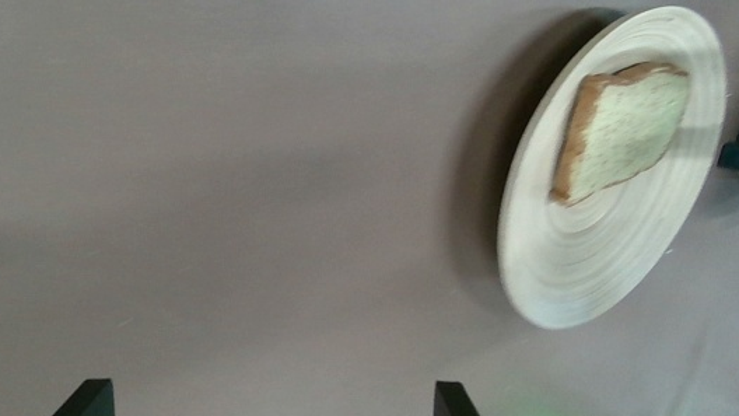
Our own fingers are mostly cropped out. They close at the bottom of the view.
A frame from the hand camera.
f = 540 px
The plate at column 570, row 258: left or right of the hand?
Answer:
right
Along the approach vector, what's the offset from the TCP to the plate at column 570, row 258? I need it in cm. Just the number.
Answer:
35.8
